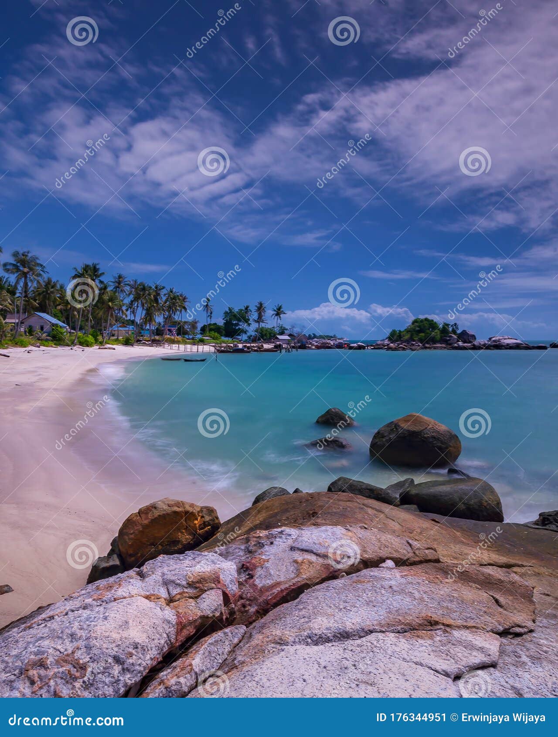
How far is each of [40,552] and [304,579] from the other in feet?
16.5

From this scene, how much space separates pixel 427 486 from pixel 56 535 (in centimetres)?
748

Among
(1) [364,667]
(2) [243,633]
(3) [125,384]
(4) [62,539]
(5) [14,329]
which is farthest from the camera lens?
(5) [14,329]

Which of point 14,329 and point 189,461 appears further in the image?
point 14,329

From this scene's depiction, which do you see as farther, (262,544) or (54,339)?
(54,339)

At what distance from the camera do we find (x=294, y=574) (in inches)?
158

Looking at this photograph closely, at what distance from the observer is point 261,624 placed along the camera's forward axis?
3.42 meters

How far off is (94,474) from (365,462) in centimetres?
910

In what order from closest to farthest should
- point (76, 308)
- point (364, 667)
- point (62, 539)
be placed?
point (364, 667) < point (62, 539) < point (76, 308)

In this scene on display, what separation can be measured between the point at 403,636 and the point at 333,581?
3.11ft

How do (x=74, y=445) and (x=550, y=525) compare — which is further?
(x=74, y=445)

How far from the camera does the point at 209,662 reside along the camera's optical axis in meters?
3.02

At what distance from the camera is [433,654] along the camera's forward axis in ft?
9.25

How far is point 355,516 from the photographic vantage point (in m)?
5.66

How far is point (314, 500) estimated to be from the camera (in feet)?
20.9

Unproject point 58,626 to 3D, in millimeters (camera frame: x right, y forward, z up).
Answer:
(-1695, 3074, -1980)

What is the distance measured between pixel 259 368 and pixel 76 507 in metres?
56.3

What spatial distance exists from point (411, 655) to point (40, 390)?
970 inches

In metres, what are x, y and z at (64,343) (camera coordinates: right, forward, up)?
(-36.20, 67.38, 4.15)

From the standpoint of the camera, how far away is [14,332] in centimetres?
6266

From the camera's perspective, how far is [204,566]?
3.95 m

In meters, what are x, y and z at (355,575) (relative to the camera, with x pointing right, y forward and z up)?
(0.76, 3.97, -2.06)

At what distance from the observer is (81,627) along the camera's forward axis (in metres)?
2.99
